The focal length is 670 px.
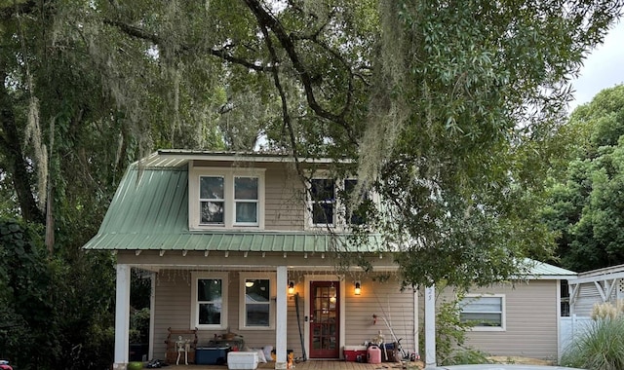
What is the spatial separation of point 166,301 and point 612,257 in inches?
735

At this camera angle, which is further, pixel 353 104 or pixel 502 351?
pixel 502 351

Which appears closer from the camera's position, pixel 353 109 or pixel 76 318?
pixel 353 109

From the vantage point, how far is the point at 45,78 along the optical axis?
34.2 ft

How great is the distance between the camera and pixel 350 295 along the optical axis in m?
15.2

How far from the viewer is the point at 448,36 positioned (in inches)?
223

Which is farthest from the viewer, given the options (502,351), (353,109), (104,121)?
(502,351)

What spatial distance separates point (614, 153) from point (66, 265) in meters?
20.1

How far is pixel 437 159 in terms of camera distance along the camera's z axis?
7.37 metres

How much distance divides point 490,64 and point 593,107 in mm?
27790

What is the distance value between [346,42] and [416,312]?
7.67 m

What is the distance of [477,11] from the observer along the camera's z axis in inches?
238

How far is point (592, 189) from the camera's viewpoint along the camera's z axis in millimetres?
27281

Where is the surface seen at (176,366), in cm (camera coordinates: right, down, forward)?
(-278, 374, 1380)

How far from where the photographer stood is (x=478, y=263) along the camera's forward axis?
875cm

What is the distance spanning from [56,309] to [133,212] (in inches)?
100

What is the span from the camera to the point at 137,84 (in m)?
9.99

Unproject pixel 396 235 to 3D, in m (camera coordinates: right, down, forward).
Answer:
(1.20, 0.72, 9.55)

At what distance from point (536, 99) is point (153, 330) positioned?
34.1 ft

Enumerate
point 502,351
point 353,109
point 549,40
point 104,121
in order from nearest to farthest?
point 549,40 < point 353,109 < point 104,121 < point 502,351

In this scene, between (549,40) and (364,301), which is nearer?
(549,40)

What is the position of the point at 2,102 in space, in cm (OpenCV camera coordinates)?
(-750, -200, 1623)

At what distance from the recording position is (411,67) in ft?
19.6
